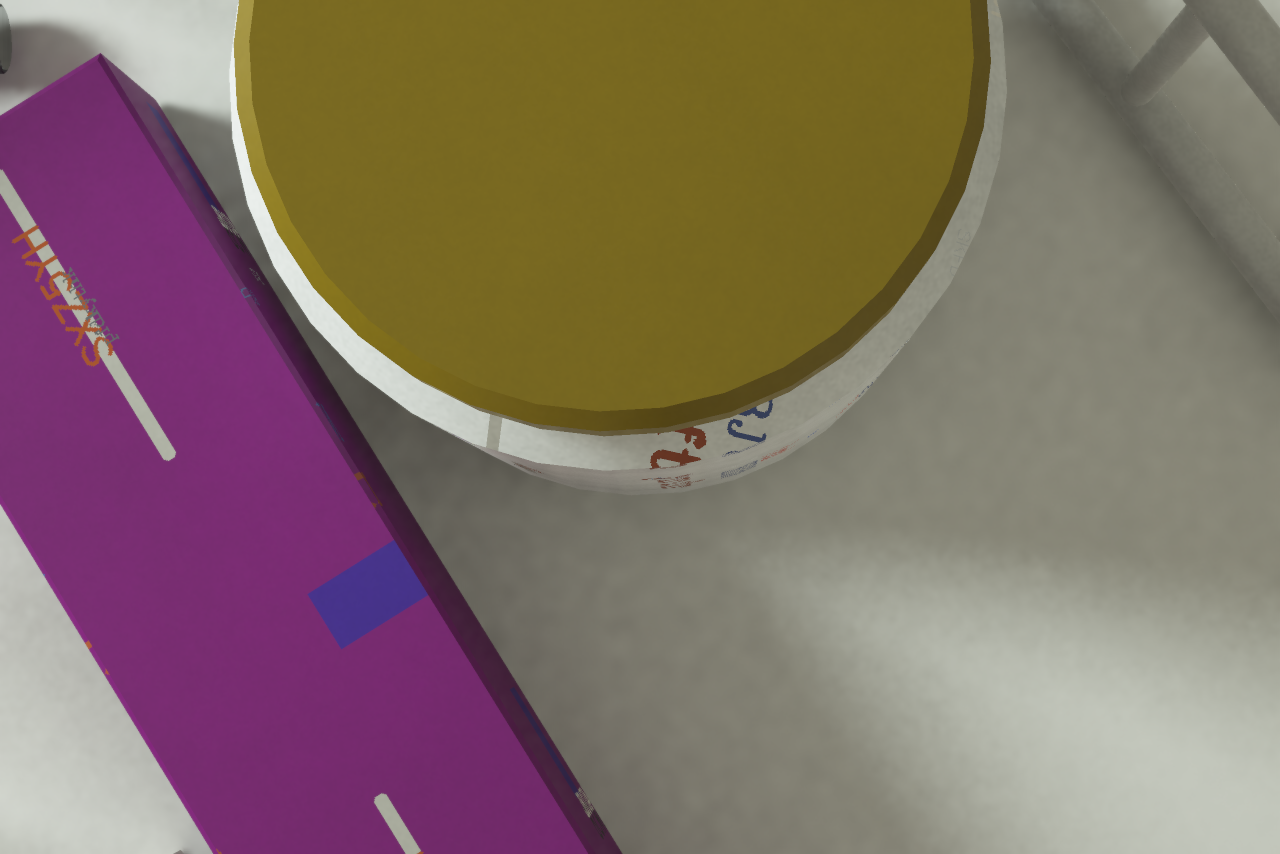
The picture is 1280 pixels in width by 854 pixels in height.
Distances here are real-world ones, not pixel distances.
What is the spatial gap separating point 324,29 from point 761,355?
5.8 centimetres

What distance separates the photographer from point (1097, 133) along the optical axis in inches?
16.87

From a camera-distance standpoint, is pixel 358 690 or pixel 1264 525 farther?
pixel 1264 525

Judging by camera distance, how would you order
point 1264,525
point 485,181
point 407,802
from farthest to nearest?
point 1264,525
point 407,802
point 485,181

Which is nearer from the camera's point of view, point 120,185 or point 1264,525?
point 120,185

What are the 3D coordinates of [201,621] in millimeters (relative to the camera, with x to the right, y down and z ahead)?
(-59, 26, 388)

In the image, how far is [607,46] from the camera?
0.999 ft

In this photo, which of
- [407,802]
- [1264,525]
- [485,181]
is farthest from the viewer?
[1264,525]

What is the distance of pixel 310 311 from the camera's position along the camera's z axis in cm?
32.3

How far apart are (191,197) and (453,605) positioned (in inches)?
2.65

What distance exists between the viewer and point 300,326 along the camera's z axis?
16.94 inches

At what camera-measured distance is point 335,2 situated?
30.5 cm

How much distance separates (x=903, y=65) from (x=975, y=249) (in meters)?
0.127

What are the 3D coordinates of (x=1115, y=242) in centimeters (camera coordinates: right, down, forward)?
(7.1, -2.8, 42.8)

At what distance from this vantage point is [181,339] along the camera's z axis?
15.34 inches

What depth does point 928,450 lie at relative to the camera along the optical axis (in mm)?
427

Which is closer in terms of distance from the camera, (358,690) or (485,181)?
(485,181)

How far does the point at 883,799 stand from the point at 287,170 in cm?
16.3

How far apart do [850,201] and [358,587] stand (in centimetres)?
11.3

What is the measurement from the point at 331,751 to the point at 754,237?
11.8 cm

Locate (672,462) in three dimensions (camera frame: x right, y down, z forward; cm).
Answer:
(0.4, 0.4, 32.1)

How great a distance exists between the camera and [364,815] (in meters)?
0.386

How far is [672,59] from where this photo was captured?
0.304 metres
